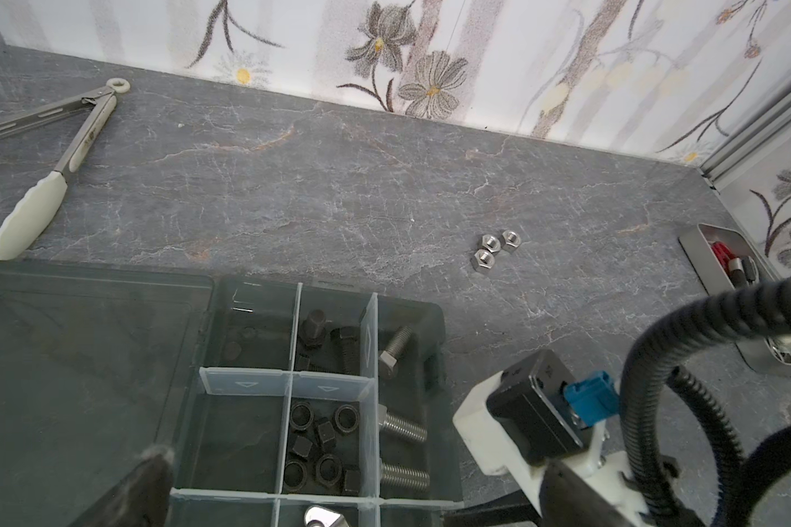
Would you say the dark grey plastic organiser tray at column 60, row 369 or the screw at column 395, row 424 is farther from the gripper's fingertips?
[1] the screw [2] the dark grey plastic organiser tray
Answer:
[2]
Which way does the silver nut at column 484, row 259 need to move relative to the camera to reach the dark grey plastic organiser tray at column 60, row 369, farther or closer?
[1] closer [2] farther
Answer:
[1]
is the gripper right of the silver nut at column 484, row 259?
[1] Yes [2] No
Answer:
[2]
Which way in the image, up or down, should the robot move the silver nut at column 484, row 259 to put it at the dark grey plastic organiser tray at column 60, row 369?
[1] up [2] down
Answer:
[2]
